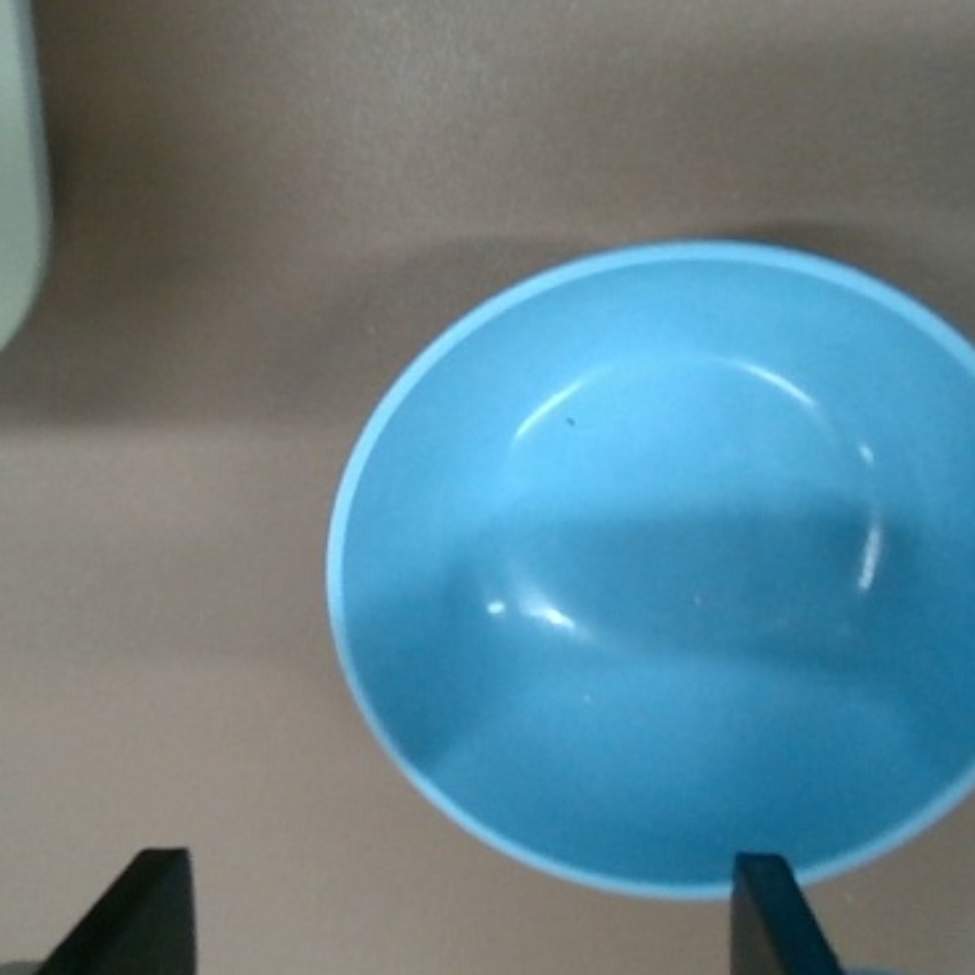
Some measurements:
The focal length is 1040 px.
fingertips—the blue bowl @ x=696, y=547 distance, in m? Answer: That's about 0.104 meters.
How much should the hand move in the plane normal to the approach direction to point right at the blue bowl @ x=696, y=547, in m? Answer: It's 0.049 meters to the right and 0.053 meters up in the gripper's frame.
